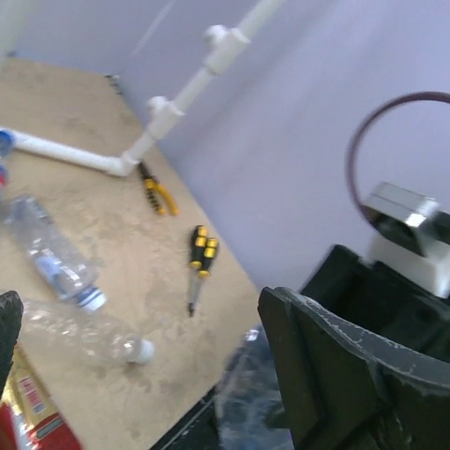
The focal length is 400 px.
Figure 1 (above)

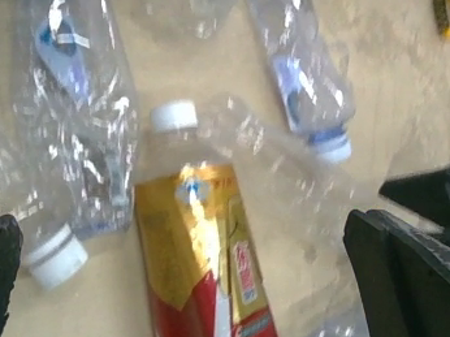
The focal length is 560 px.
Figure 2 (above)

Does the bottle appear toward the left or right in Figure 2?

right

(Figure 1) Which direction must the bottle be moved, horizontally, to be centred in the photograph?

right

